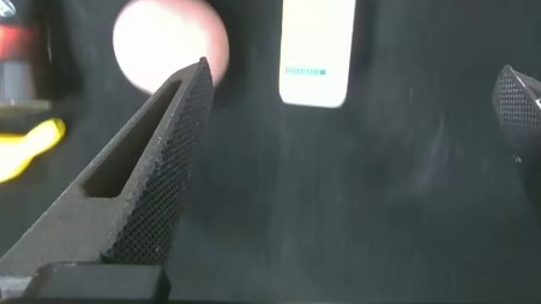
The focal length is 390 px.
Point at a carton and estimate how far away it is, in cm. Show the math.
Pixel: (318, 30)
Opposite edges: (282, 30), (352, 35)
Span in pixels = √((352 − 282)² + (35 − 30)²) = 70 px
Actual span ≈ 4.0 cm
Distance = focal length × actual span / span in pixels = 390 × 4.0 / 70 = 22.3 cm
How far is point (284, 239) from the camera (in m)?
0.291
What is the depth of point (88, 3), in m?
0.265
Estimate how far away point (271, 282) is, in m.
0.299
